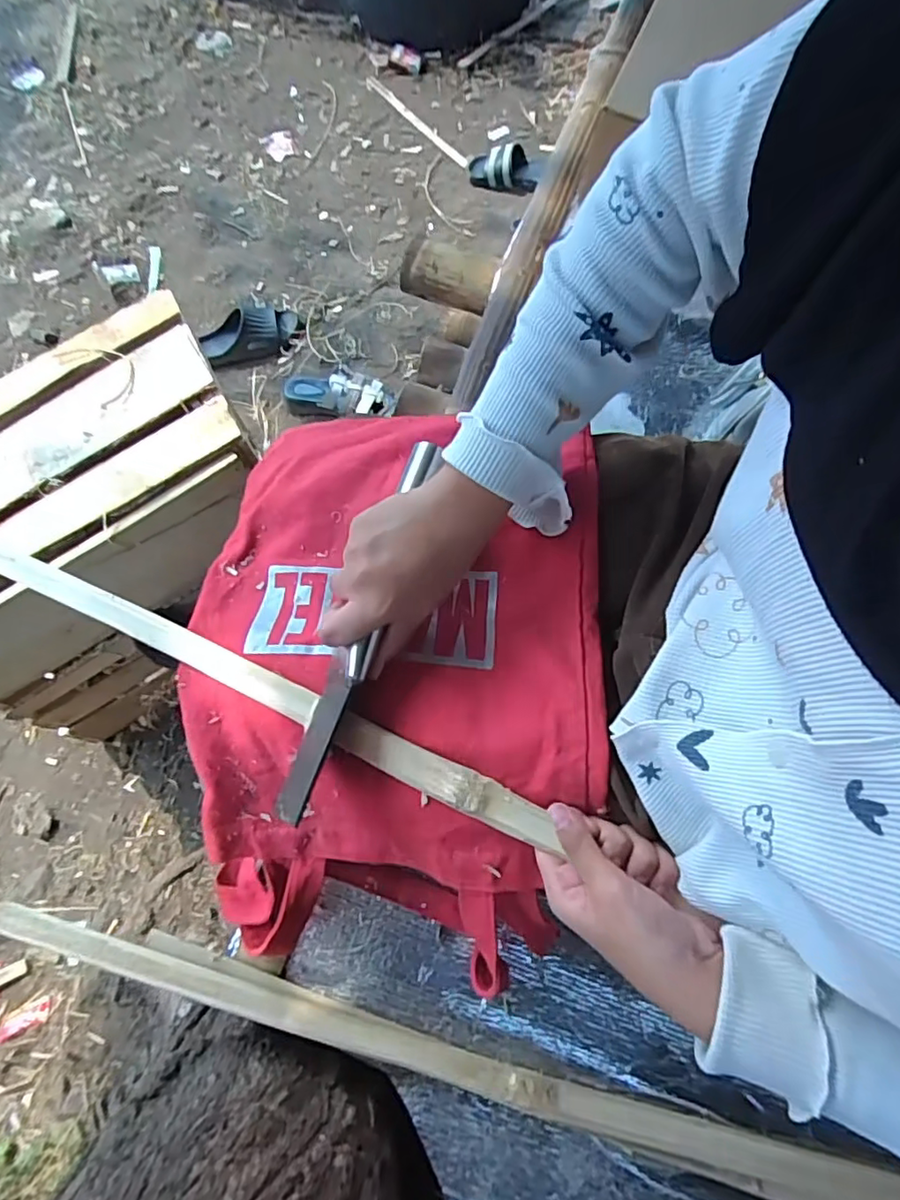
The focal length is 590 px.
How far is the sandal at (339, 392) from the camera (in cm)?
120.8
